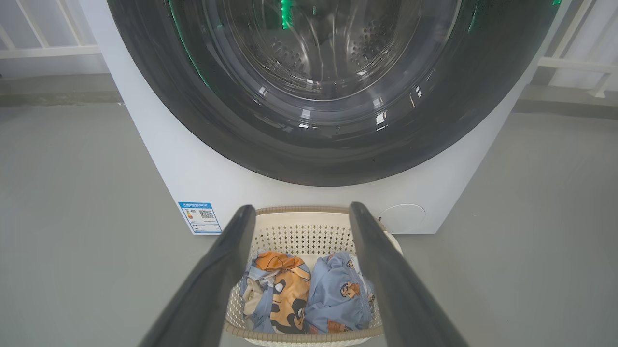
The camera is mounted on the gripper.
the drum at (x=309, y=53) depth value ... 0.351m
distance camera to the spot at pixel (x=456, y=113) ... 0.311m
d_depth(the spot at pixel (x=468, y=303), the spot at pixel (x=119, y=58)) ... 0.164m
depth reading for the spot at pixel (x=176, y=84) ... 0.298m
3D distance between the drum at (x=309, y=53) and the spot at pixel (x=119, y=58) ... 0.252m
